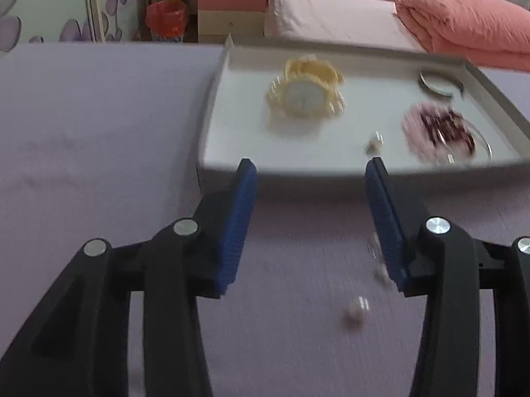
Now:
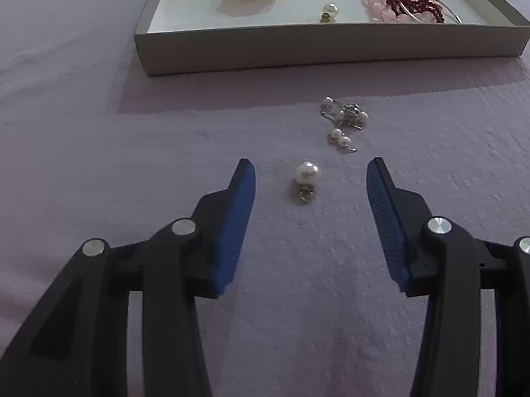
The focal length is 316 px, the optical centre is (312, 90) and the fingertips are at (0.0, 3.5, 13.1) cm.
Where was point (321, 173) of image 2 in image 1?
[368, 308]
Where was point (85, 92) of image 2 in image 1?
[138, 203]
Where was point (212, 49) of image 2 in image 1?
[275, 186]
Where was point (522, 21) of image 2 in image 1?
out of view
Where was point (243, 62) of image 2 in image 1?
[300, 197]
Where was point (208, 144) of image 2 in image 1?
[268, 276]
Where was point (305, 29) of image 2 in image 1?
[363, 177]
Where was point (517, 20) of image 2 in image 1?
out of view
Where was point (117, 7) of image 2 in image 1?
[162, 103]
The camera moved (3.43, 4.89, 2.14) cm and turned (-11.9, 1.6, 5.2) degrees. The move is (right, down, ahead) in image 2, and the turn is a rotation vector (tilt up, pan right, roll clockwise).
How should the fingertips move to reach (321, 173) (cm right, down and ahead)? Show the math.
In image 1: (368, 308)
Lens distortion: too large to triangulate
Depth ~ 15.7 cm
Right of the camera = (x - centre x) * depth / focal length = (321 - 312) * 15.7 / 316 = 0.4 cm
Down from the camera = (y - centre y) * depth / focal length = (173 - 90) * 15.7 / 316 = 4.1 cm
From the fingertips = (right, down, depth) - fingertips = (0.4, 4.1, 15.7) - (0.0, 3.5, 13.1) = (0.4, 0.6, 2.6) cm
Between the fingers? no
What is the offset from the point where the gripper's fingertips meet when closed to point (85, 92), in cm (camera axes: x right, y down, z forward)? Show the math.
In image 1: (138, 203)
Lens distortion: too large to triangulate
Depth ~ 17.9 cm
Right of the camera ~ -15.9 cm
Down from the camera ~ 0.2 cm
From the fingertips = (right, down, depth) - fingertips = (-15.9, 0.2, 17.9) - (0.0, 3.5, 13.1) = (-15.9, -3.3, 4.8) cm
Between the fingers? no
